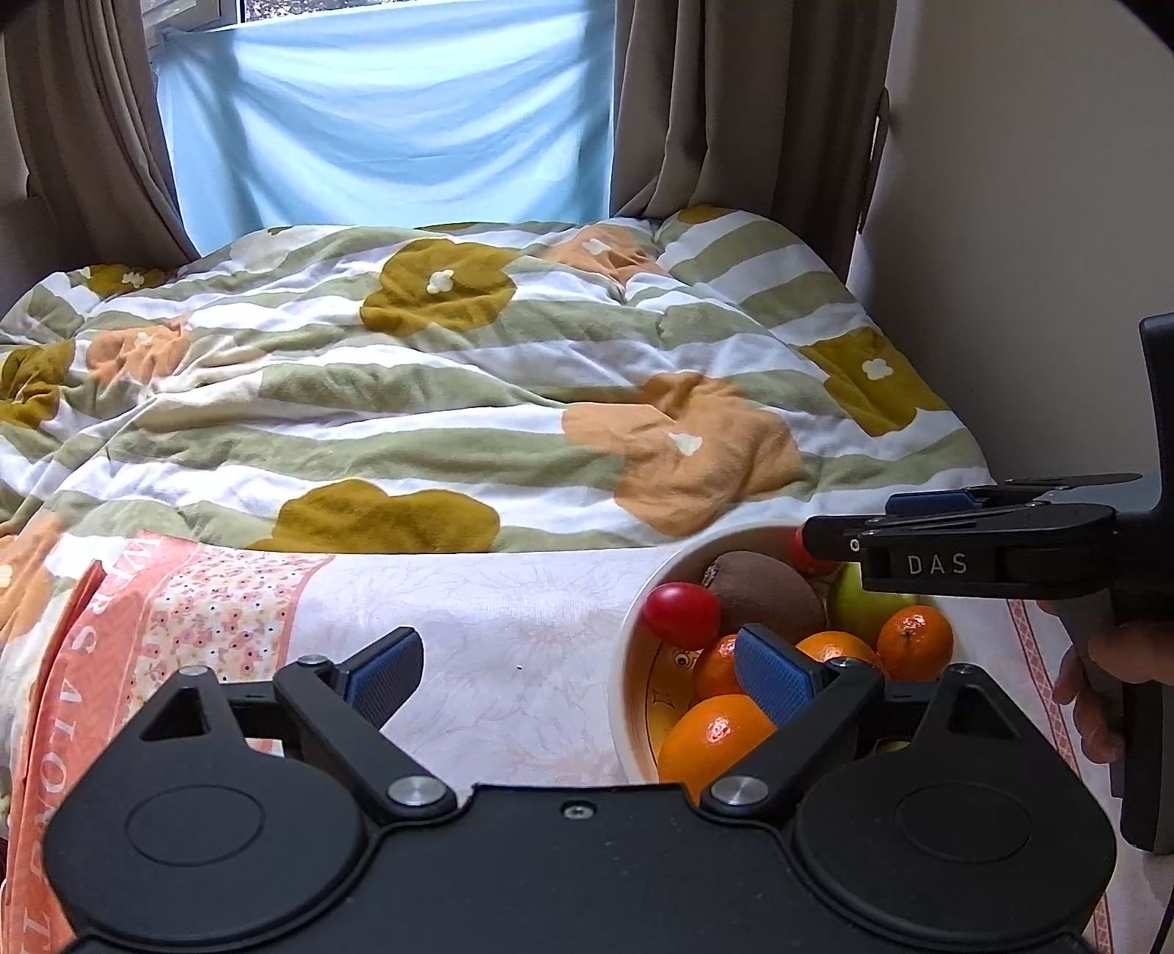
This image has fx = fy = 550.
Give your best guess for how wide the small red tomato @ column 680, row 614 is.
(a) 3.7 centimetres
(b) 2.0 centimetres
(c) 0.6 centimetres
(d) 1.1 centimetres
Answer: (a)
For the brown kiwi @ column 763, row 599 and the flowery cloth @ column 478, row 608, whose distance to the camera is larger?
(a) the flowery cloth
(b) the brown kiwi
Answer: (a)
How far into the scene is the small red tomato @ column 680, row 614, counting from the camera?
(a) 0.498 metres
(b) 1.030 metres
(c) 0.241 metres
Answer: (c)
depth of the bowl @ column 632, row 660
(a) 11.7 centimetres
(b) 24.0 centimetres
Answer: (b)
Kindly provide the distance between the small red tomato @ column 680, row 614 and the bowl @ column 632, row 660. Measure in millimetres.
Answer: 30 millimetres.
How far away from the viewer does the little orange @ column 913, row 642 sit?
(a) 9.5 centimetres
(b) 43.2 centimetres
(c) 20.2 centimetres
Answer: (c)
